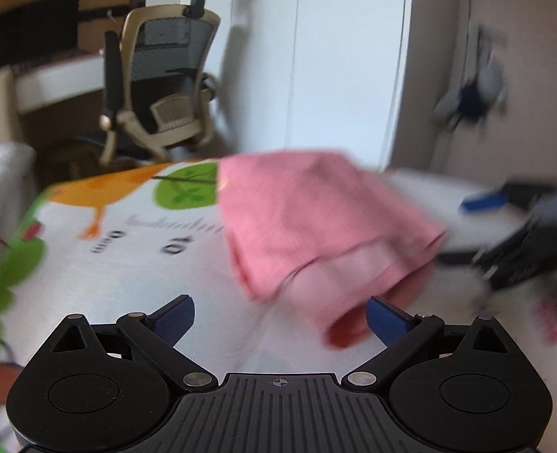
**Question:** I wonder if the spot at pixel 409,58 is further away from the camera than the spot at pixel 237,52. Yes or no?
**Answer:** no

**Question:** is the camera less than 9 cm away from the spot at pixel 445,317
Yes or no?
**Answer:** no

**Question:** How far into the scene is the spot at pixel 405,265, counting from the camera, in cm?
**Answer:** 20

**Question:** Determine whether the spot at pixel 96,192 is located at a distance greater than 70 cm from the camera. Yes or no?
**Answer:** no

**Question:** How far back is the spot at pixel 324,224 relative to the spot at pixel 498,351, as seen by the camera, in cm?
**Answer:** 13

